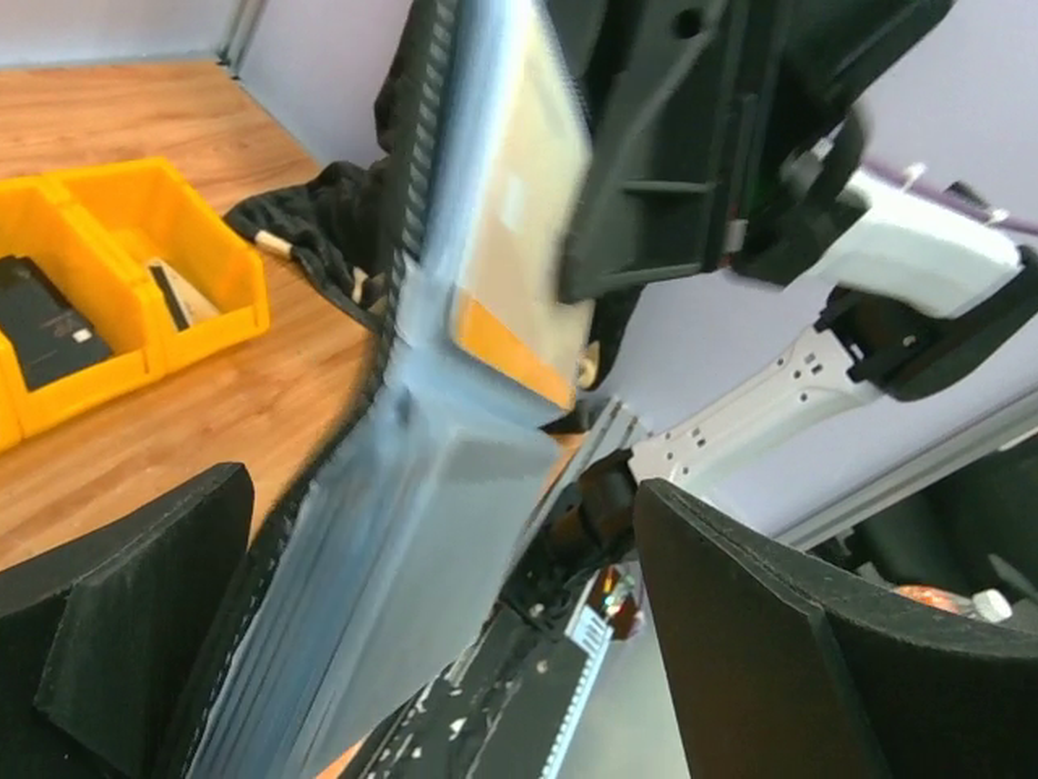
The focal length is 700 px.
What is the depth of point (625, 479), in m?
0.635
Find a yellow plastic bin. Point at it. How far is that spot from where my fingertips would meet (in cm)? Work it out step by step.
Where the fingertips would meet: pixel (442, 484), depth ≈ 14.9 cm
Yellow plastic bin: pixel (138, 202), depth ≈ 64.3 cm
Forward = object depth - fingertip depth = 64.3 - 14.9 = 49.4 cm
Right of the fingertips ≈ -28.2 cm
Down from the fingertips ≈ -19.8 cm
Straight-line distance = √(forward² + right² + down²) = √(49.4² + (-28.2)² + (-19.8)²) = 60.2 cm
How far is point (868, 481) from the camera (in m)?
0.841
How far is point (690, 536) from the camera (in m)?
0.115
